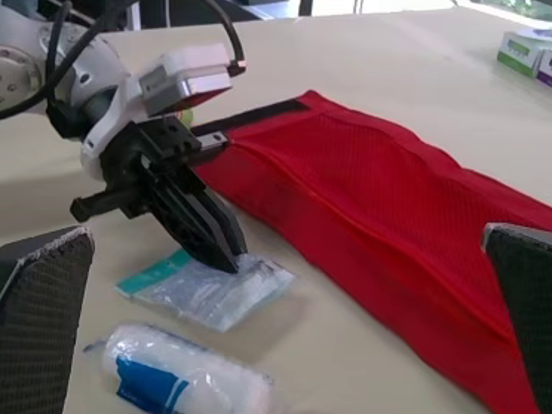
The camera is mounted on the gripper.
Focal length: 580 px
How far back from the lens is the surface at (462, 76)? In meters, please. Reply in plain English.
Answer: In this image, the depth of the surface at (462, 76) is roughly 0.672 m.
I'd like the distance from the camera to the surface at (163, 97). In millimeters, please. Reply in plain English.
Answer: The surface at (163, 97) sits 337 mm from the camera.
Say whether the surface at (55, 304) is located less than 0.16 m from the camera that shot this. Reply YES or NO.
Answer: YES
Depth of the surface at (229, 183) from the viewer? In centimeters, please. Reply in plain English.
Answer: From the lens, the surface at (229, 183) is about 43.3 cm away.
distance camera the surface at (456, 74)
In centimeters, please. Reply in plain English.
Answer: The surface at (456, 74) appears at a camera distance of 67.5 cm.
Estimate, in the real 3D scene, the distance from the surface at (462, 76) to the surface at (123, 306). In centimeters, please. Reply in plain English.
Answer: The straight-line distance between the surface at (462, 76) and the surface at (123, 306) is 49.6 cm.
